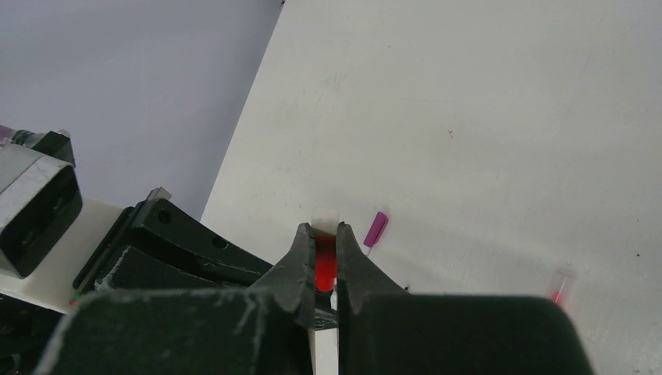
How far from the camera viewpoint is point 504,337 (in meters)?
0.03

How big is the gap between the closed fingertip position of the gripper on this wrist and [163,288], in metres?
0.09

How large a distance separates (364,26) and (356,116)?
6.20 inches

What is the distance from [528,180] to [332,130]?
27.6cm

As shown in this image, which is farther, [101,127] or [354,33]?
[101,127]

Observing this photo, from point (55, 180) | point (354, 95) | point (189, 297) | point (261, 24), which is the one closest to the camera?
point (189, 297)

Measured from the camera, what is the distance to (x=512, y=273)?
28.6 cm

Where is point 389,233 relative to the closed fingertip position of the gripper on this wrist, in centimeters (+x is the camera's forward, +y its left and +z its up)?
(23.0, -6.7, -3.1)

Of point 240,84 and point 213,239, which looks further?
point 240,84

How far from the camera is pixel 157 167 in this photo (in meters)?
0.72

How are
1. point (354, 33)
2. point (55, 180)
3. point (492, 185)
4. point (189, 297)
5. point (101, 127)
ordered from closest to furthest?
point (189, 297) → point (55, 180) → point (492, 185) → point (354, 33) → point (101, 127)

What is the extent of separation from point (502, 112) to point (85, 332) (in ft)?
1.20

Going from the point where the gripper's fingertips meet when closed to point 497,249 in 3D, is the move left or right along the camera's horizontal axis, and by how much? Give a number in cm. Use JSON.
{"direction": "right", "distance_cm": 14.9}

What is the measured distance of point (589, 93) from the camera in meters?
0.28

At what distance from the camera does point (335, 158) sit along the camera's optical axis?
476mm

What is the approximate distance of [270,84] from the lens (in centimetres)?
66.4

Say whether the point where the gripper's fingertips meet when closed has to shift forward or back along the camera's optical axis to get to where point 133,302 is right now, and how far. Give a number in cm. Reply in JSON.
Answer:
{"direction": "back", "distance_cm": 11.5}

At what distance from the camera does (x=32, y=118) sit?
0.57 meters

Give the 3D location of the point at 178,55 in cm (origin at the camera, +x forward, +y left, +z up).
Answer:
(69.6, 31.9, 28.1)

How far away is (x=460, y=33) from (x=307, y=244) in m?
0.38

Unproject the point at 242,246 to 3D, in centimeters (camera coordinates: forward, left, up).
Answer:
(57.2, 15.2, -9.5)

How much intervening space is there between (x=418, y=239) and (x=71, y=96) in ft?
2.10

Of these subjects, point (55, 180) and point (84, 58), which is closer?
point (55, 180)

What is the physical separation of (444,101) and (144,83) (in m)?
0.59

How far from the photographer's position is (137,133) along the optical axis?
0.68 meters

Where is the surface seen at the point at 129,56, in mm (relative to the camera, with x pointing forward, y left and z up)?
(638, 387, 256)

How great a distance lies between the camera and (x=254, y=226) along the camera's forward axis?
1.847 ft
